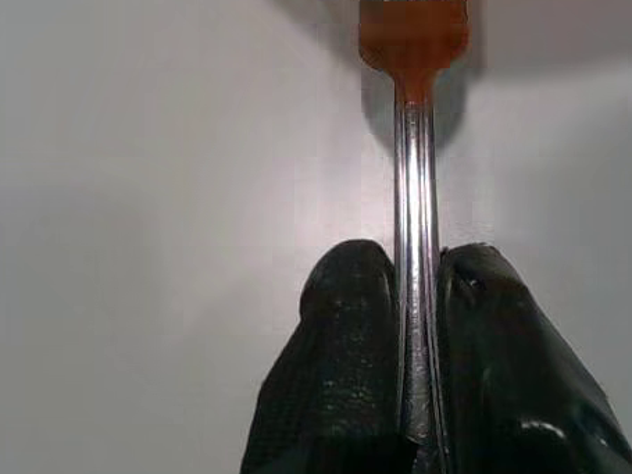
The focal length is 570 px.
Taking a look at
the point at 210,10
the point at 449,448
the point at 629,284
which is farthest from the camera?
the point at 210,10

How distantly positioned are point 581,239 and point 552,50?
43mm

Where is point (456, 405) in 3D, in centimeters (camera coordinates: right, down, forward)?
(1.7, 2.0, 6.8)

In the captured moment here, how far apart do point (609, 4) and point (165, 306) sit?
11.4 cm

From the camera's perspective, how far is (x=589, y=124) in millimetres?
110

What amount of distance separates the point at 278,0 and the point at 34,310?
0.085m

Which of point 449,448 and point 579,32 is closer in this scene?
point 449,448

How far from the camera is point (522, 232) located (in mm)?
104

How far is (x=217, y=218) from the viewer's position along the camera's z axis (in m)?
0.116

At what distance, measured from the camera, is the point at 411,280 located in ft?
0.313

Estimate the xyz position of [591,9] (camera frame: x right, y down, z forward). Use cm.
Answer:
(6.1, -5.1, 11.9)

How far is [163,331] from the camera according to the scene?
0.361ft

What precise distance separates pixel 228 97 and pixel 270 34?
0.019m

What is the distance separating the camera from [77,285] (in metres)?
0.116

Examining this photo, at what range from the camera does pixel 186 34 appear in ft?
0.438

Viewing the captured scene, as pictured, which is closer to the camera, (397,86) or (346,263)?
(346,263)

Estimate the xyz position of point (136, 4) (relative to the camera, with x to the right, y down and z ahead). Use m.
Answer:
(-0.043, -0.056, 0.139)

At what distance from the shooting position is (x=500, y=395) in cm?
6.1

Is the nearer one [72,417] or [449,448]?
[449,448]

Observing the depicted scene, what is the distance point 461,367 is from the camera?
0.223ft

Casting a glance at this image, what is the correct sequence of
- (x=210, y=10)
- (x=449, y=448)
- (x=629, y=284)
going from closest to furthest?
1. (x=449, y=448)
2. (x=629, y=284)
3. (x=210, y=10)

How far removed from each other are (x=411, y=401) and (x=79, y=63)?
0.356 ft

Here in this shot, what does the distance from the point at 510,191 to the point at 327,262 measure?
42 mm
